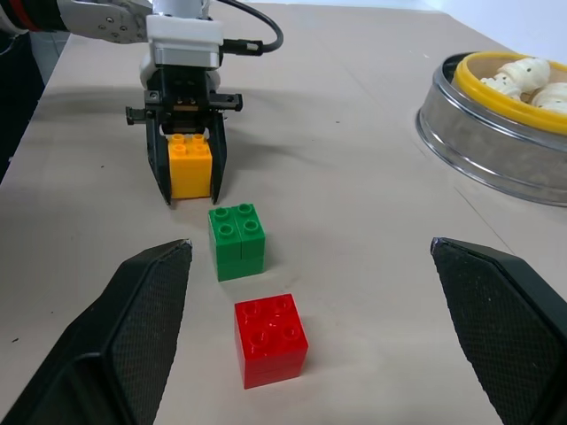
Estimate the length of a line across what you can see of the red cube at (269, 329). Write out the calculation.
Physical size ≈ 4.4 cm
Opposite edges: (263, 298), (279, 381)
Apparent size = √((279 - 263)² + (381 - 298)²) = 85 px
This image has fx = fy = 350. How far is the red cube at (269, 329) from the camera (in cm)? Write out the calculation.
Distance = focal length · physical size / apparent size = 350 · 4.4 / 85 = 18.1 cm
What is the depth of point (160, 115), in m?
0.26
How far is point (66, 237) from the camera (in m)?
0.23
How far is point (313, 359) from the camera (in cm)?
19.1
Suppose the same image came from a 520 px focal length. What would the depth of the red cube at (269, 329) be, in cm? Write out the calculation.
Distance = focal length · physical size / apparent size = 520 · 4.4 / 85 = 26.9 cm
